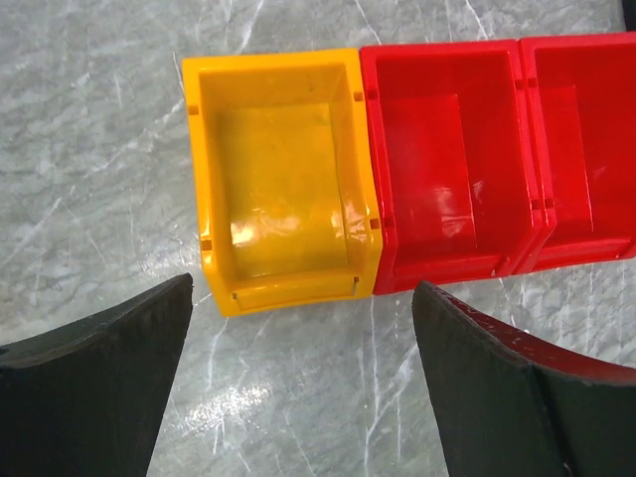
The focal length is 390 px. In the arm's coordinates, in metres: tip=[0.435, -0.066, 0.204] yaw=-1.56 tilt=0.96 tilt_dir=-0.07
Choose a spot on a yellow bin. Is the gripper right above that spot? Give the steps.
Yellow bin: pixel (273, 62)
Going straight down, the gripper lands at: (286, 278)
Error right in the picture ≈ -0.013 m
Error up in the picture ≈ 0.146 m
Picture right, in the arm's axes = (cos(yaw), sin(yaw)) = (cos(-1.56), sin(-1.56)) = (0.011, -1.000)
Picture up, in the arm's axes = (-sin(yaw), cos(yaw)) = (1.000, 0.011)
Move = error right × picture right + error up × picture up = -0.013 × (0.011, -1.000) + 0.146 × (1.000, 0.011) = (0.146, 0.015) m
Goal = tip + move = (0.435, -0.066) + (0.146, 0.015) = (0.581, -0.051) m
Distance to move = √(0.146² + 0.015²) = 0.147 m
Lined up (within 0.02 m)? 0.147 ≥ 0.02, so no
